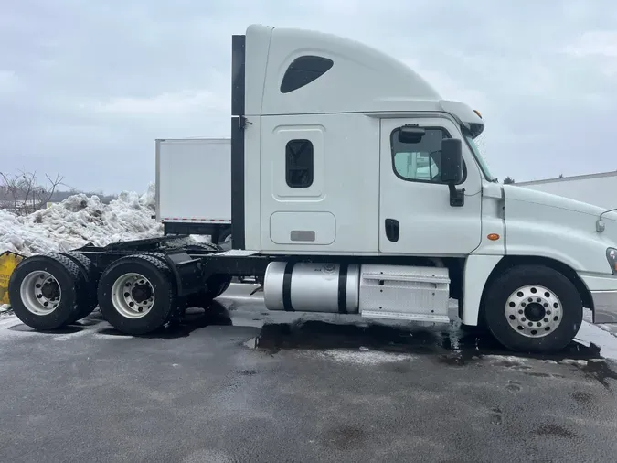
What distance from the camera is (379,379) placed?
5297 mm

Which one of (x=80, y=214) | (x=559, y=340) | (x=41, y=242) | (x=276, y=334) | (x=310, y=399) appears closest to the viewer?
(x=310, y=399)

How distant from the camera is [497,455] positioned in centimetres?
371

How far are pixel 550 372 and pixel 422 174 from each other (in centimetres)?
275

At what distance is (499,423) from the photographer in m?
4.25

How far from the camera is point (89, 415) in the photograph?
438cm

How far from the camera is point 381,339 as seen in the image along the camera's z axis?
22.7 ft

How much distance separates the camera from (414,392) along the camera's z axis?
4.95 m

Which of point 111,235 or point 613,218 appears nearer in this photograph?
point 613,218

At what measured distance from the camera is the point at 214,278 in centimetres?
830

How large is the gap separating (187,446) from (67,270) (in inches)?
176

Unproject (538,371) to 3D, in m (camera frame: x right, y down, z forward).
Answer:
(2.57, 1.57, 5.52)

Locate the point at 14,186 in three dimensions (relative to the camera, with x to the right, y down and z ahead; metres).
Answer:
(-13.78, -2.12, 23.14)

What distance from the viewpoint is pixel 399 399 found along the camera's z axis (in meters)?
4.77

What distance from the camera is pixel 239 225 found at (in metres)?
6.86

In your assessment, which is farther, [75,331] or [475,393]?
[75,331]

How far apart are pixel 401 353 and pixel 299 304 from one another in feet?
5.01

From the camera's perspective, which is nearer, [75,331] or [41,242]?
[75,331]

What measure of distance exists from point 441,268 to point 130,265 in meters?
4.35

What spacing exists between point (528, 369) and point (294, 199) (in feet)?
11.5

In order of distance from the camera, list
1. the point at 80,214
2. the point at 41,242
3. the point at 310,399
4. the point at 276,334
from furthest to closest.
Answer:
the point at 80,214 > the point at 41,242 > the point at 276,334 > the point at 310,399

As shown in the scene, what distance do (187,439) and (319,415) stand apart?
1152mm

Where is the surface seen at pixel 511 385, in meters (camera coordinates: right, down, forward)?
(2.10, 1.59, 5.12)
